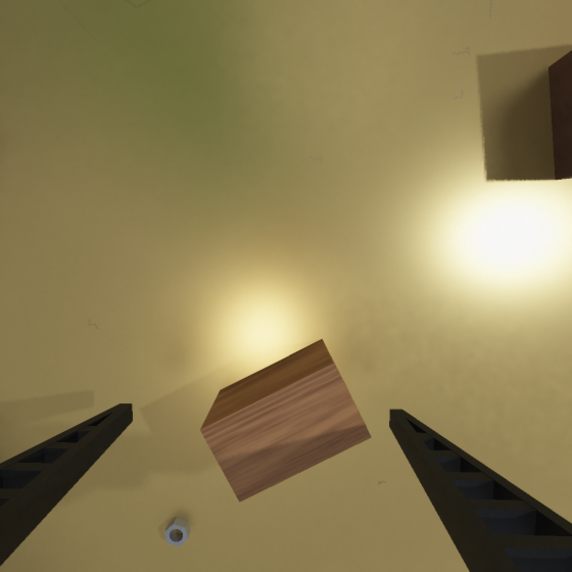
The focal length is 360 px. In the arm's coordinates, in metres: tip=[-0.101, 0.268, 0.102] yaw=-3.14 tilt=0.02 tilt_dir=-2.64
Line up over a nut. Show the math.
Nut: at (176, 536)
Spot straight below the gripper: (265, 385)
Error right in the picture: about -0.040 m
Error up in the picture: about -0.071 m
Picture right, in the arm's axes = (cos(yaw), sin(yaw)) = (cos(-3.14), sin(-3.14)) = (-1.000, -0.002)
Picture up, in the arm's axes = (-sin(yaw), cos(yaw)) = (0.002, -1.000)
Move = error right * picture right + error up * picture up = -0.040 * (-1.000, -0.002) + (-0.071) * (0.002, -1.000) = (0.040, 0.071) m
Goal = tip + move = (-0.101, 0.268) + (0.040, 0.071) = (-0.061, 0.339) m
Distance to move = sqrt(0.040^2 + 0.071^2) = 0.081 m
Already lined up (within 0.02 m)? 0.081 >= 0.02, so no
